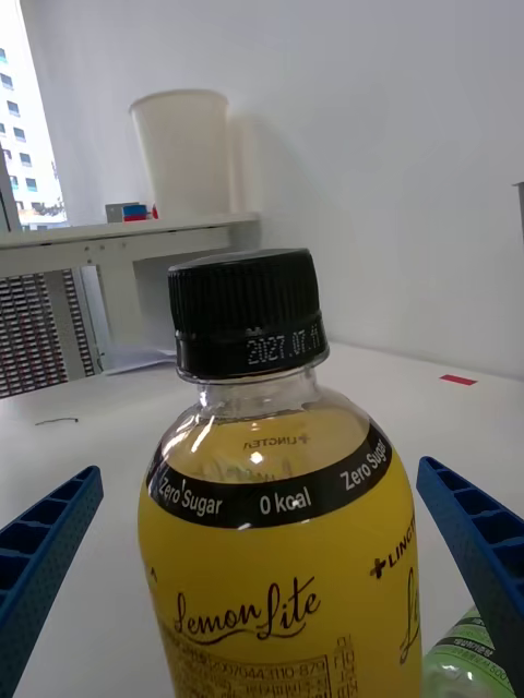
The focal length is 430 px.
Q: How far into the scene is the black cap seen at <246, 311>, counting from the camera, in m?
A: 0.076m.
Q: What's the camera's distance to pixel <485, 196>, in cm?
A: 51.8cm.
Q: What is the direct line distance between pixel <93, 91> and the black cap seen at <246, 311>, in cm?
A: 193.2cm.
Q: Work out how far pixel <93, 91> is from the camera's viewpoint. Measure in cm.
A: 161.4cm.
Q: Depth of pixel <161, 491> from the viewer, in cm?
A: 8.4cm.
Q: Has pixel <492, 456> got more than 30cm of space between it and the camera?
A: Yes.
